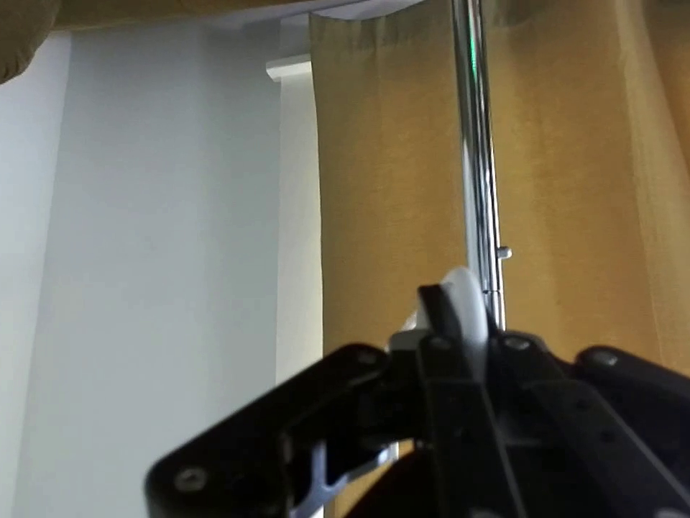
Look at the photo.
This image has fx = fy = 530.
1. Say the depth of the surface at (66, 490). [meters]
1.250
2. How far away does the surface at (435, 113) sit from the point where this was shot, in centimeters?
108.5
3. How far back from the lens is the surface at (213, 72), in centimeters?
139.5
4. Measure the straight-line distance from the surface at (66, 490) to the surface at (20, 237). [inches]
24.8
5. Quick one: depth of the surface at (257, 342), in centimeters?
121.0
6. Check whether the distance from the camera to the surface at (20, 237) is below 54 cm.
No.
